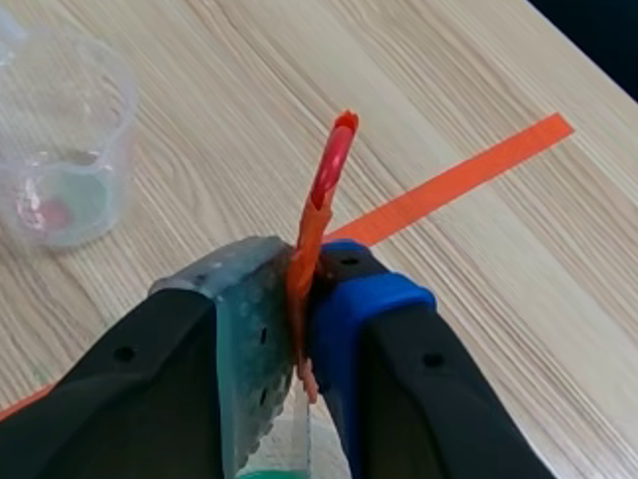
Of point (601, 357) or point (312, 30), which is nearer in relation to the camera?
point (601, 357)

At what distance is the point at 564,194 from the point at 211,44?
0.258 m

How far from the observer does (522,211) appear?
48.8 centimetres

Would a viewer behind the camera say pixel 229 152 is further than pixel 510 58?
No

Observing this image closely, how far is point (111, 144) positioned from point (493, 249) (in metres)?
0.233

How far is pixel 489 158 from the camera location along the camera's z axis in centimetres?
50.8

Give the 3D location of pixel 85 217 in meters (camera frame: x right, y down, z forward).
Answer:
(-0.120, -0.011, 0.408)

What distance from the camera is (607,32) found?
58.5 cm

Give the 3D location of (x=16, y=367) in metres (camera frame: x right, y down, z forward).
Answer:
(-0.152, 0.065, 0.399)

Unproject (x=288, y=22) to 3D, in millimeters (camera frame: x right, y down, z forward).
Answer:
(-21, -153, 551)

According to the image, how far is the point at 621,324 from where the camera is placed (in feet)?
1.486

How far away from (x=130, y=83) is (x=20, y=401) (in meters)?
0.167

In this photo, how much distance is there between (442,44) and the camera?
56.0 centimetres

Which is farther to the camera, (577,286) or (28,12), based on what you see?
(28,12)

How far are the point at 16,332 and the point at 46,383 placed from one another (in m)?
0.034

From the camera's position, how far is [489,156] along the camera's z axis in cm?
50.9

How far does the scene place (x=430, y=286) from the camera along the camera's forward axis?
45.2 centimetres

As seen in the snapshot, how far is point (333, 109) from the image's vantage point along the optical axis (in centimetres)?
51.4

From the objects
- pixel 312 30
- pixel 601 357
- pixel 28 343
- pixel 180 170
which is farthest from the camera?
pixel 312 30

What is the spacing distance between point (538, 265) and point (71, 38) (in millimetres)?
295

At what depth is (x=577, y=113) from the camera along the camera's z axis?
0.539 m

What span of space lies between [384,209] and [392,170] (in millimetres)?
32

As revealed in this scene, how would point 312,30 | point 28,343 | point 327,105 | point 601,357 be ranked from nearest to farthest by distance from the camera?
1. point 28,343
2. point 601,357
3. point 327,105
4. point 312,30
